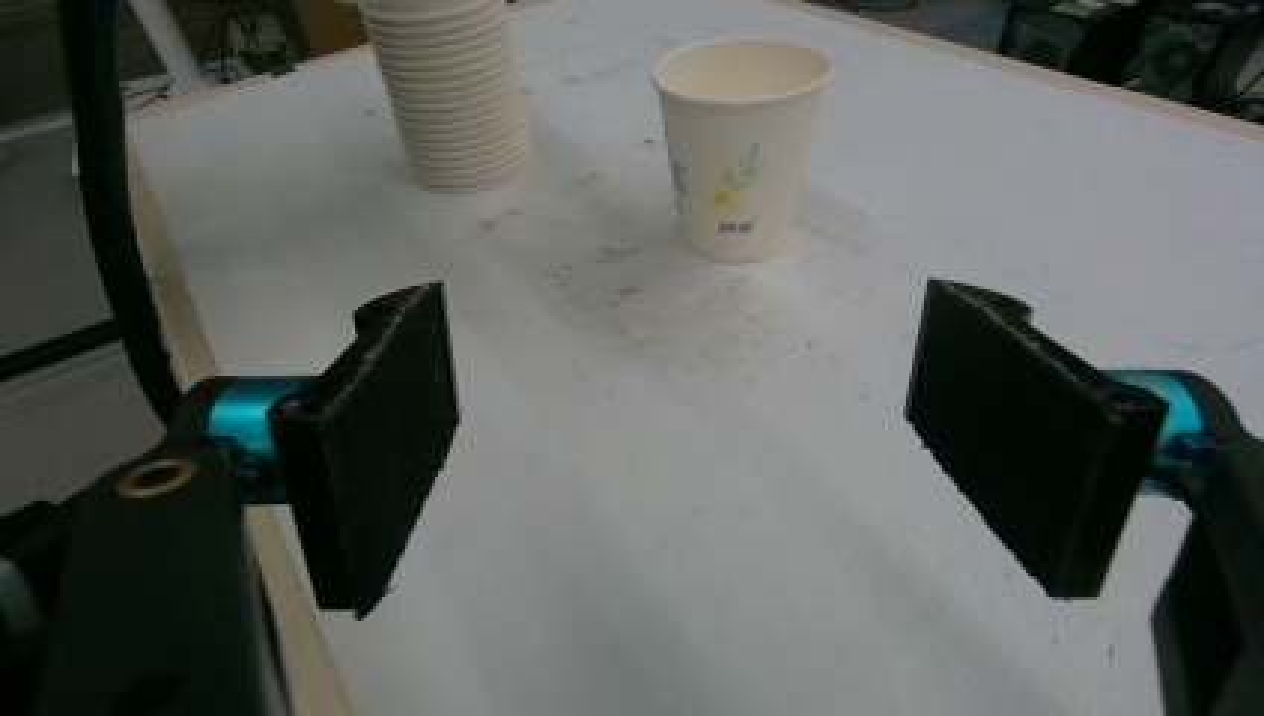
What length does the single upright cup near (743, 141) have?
about 9.9 cm

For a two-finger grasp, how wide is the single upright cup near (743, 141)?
about 6.0 cm

